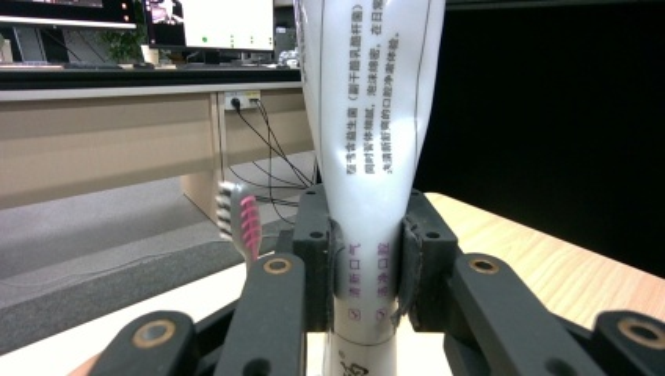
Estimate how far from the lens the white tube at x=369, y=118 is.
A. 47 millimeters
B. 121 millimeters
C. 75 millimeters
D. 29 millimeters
C
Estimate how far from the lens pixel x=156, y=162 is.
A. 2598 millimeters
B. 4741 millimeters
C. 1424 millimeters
C
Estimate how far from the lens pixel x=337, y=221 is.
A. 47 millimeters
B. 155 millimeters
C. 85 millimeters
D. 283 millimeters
C
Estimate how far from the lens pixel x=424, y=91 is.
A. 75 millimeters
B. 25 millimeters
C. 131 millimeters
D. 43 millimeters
A
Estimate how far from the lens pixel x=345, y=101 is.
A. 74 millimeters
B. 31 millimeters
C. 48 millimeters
A
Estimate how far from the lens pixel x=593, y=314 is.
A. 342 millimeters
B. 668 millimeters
A
